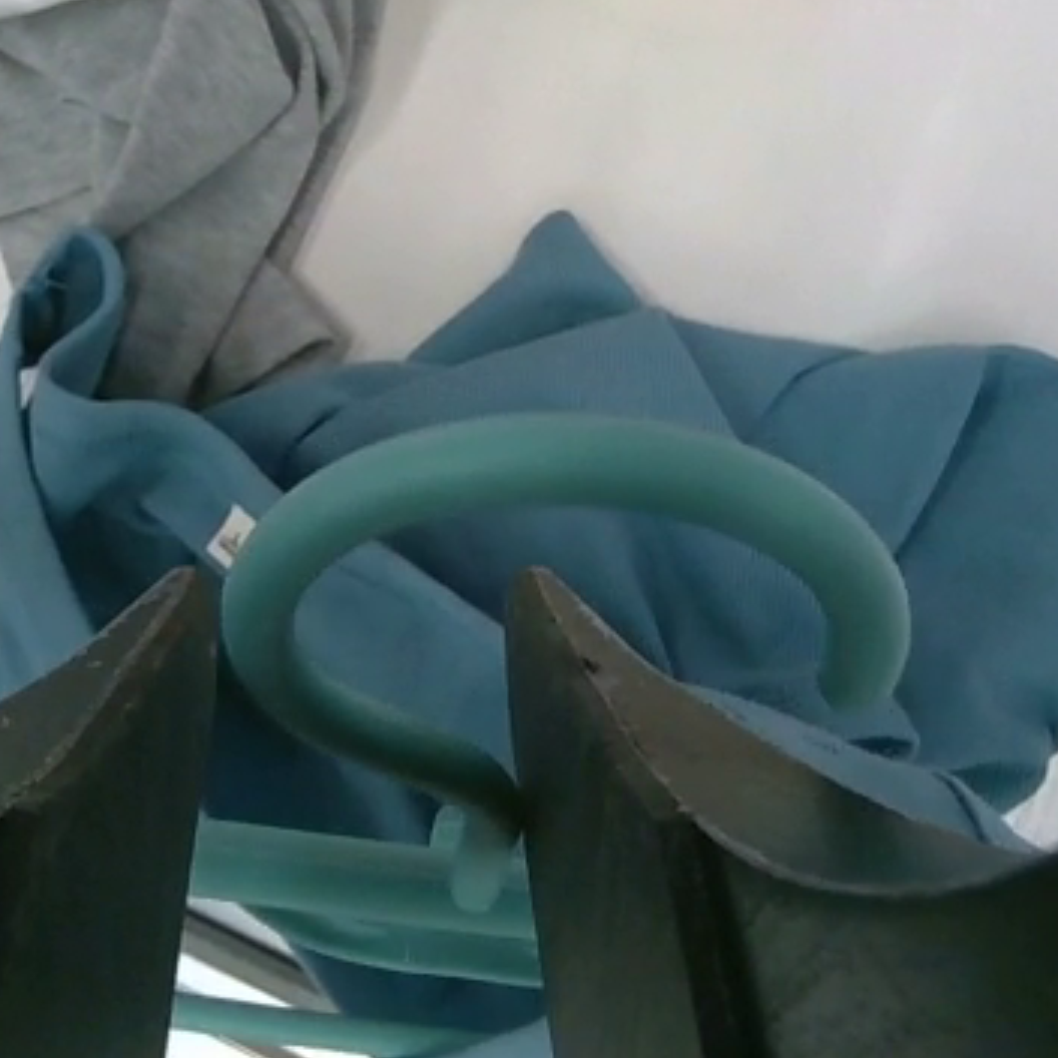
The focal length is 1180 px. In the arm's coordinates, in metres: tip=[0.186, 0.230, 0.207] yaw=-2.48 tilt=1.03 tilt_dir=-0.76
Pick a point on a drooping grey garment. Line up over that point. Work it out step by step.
Drooping grey garment: at (169, 112)
Spot straight below the gripper: (533, 592)
Gap right in the image ~ -0.090 m
Gap up in the image ~ 0.128 m
Image right, in the arm's axes = (cos(yaw), sin(yaw)) = (cos(-2.48), sin(-2.48)) = (-0.789, -0.614)
Image up, in the arm's axes = (-sin(yaw), cos(yaw)) = (0.614, -0.789)
Move = gap right * image right + gap up * image up = -0.090 * (-0.789, -0.614) + 0.128 * (0.614, -0.789) = (0.150, -0.046) m
New position = tip + move = (0.186, 0.230) + (0.150, -0.046) = (0.336, 0.184) m
Distance to move = sqrt(0.150**2 + (-0.046)**2) = 0.157 m
Lined up before the move (within 0.02 m)? 0.157 >= 0.02, so no
